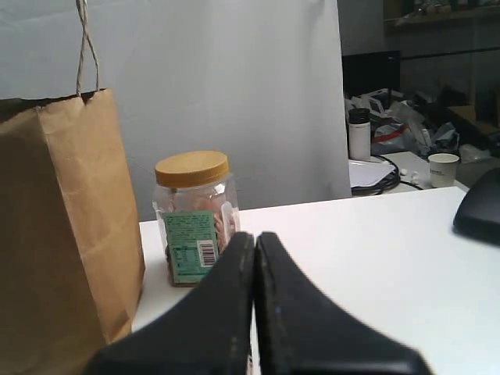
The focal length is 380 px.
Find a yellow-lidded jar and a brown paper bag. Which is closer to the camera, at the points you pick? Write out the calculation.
Yellow-lidded jar: at (195, 202), depth ≈ 46.5 cm
Brown paper bag: at (72, 262), depth ≈ 32.5 cm
Depths: 32.5 < 46.5
Answer: brown paper bag
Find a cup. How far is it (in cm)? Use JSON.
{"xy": [443, 163], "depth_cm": 101.4}
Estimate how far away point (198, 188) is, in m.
0.461
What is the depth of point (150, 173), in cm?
94.5
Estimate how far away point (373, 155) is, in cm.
135.4
